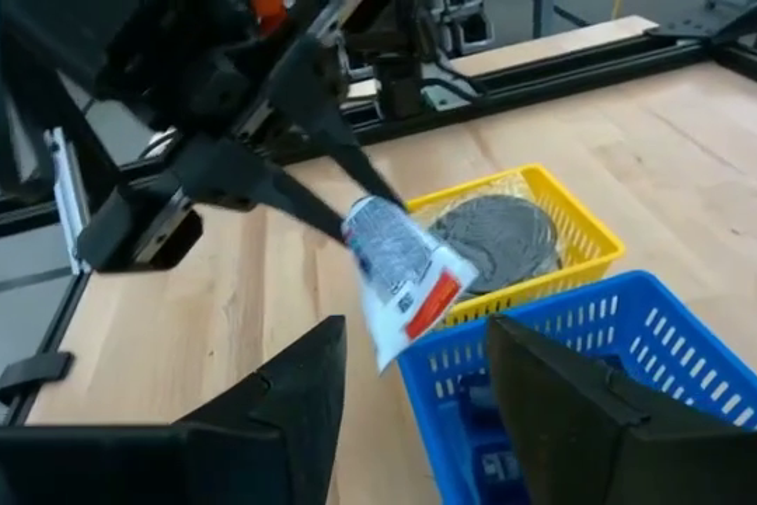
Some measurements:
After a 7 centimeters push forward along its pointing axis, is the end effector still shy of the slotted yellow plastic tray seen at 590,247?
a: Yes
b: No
a
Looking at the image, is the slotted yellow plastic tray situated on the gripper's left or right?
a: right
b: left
a
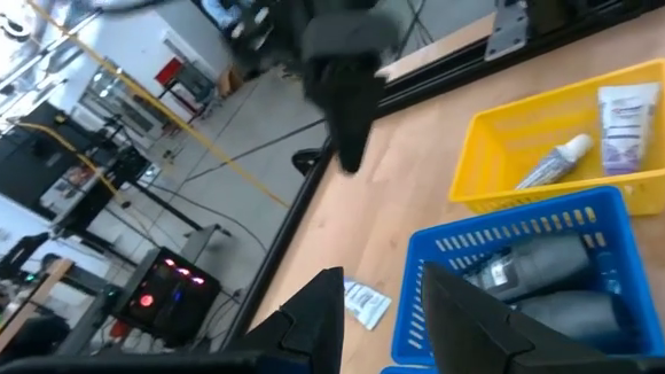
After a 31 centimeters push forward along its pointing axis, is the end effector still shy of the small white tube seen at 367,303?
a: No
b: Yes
a
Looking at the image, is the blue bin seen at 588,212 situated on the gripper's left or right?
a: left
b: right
b
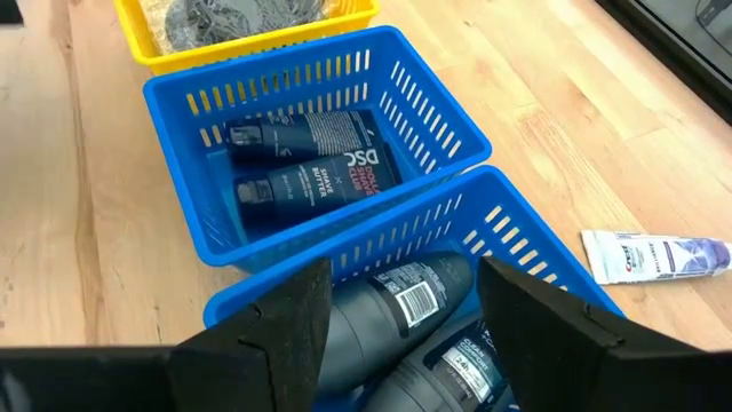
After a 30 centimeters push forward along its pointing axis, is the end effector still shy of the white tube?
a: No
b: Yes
a
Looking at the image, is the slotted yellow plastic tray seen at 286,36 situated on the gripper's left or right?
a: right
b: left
b
